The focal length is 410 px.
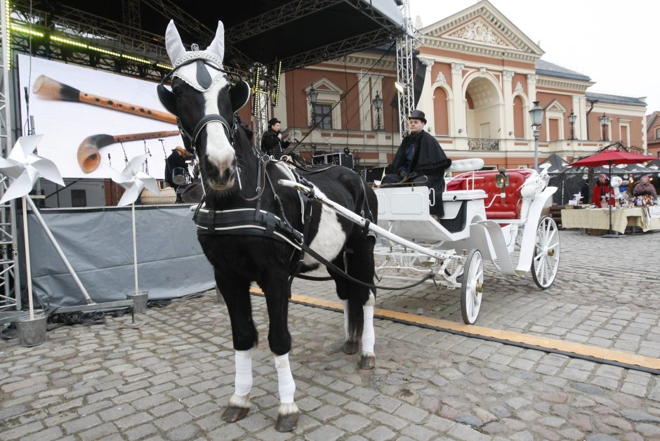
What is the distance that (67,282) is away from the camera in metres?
5.40

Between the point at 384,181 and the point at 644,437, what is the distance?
3268 millimetres

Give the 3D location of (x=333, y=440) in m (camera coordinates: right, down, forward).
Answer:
(0.02, 1.33, 2.46)

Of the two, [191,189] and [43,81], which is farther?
[43,81]

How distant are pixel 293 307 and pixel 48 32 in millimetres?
8408

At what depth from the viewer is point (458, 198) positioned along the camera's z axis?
4586 mm

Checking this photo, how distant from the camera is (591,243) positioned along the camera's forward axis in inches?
442

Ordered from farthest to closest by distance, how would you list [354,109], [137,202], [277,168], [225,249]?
1. [354,109]
2. [137,202]
3. [277,168]
4. [225,249]

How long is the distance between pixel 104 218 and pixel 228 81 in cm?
440

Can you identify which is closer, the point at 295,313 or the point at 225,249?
the point at 225,249

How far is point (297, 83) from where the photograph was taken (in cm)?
2020

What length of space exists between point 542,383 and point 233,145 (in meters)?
2.84

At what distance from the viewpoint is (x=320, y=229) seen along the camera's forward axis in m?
3.09

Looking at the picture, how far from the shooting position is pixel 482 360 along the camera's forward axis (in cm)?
355

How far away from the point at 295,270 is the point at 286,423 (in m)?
1.02

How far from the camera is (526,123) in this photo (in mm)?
27531

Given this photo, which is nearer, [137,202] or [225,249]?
[225,249]

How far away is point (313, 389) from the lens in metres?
3.14

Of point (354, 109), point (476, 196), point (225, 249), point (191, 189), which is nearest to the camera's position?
point (225, 249)

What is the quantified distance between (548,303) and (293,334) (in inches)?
130

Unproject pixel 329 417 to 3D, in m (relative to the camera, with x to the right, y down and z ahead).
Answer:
(0.00, 1.31, 2.72)

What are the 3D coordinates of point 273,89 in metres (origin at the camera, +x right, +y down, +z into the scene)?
(-2.00, -4.64, 14.45)

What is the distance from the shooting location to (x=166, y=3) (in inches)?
443
